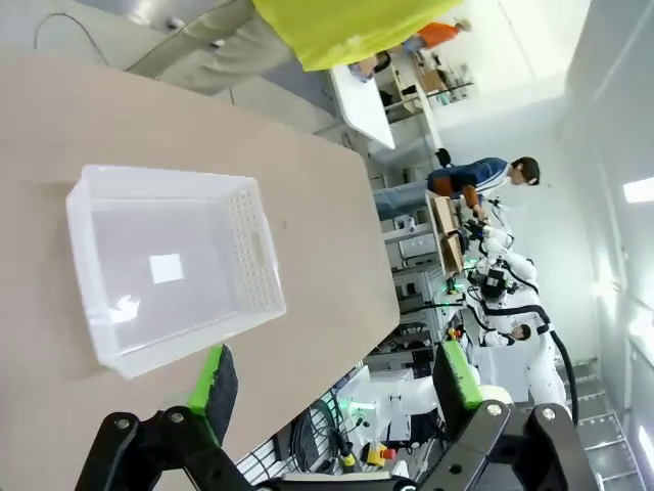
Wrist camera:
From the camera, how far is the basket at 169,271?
Roughly 18.2 in.
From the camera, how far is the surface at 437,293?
Roughly 109.1 in.
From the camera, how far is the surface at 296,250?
Roughly 29.5 in.
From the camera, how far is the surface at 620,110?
Roughly 91.2 in.
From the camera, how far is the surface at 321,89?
Roughly 125.3 in.
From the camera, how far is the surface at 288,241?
Roughly 28.5 in.
